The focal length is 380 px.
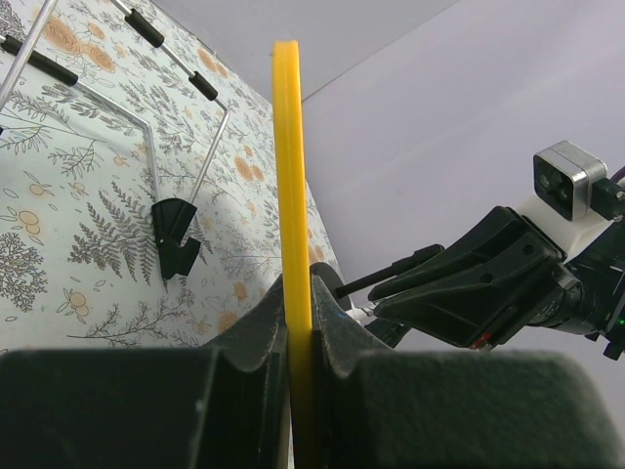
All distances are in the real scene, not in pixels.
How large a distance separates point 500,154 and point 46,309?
0.691m

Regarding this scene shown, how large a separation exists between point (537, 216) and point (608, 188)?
0.050 m

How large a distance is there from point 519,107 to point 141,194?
2.103 ft

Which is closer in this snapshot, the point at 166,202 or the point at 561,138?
the point at 166,202

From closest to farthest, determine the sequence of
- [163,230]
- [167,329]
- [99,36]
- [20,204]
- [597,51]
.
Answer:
[20,204] → [167,329] → [163,230] → [99,36] → [597,51]

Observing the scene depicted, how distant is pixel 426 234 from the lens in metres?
0.708

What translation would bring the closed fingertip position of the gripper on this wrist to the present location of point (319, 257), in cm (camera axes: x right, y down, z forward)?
(2.7, 1.5, 50.4)

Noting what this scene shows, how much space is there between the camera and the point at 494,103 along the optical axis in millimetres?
683

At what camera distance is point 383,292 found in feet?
0.952

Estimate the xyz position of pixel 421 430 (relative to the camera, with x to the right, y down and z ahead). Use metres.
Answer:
(0.009, 0.015, 0.029)

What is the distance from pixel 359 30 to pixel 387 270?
0.494 meters

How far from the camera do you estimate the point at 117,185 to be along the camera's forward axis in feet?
1.050

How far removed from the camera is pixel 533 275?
258 mm

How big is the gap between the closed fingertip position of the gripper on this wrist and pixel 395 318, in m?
0.157

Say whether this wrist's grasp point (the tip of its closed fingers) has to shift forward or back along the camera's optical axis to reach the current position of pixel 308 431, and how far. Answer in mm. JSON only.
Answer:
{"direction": "back", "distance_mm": 60}

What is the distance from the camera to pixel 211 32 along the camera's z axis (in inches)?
25.59

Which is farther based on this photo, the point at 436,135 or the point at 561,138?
the point at 436,135

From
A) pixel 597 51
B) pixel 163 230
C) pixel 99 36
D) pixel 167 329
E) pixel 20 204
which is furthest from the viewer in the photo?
pixel 597 51

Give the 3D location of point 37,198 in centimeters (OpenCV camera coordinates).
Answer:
(-17.7, -2.6, 25.1)

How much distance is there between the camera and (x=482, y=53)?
706 mm

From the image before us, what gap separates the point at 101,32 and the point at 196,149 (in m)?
0.150

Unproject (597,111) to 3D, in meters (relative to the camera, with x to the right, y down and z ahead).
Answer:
(0.469, -0.202, 0.607)

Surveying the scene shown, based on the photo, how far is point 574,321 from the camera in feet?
1.010

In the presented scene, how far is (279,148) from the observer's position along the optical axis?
0.282ft

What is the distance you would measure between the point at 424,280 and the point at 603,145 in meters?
0.521

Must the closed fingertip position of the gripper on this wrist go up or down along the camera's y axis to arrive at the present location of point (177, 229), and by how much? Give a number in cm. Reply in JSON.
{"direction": "up", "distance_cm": 2.6}
